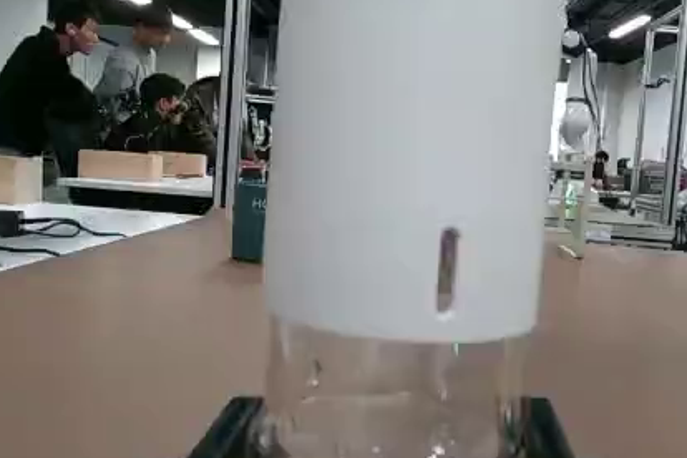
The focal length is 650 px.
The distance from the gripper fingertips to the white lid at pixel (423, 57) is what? 9.2 centimetres
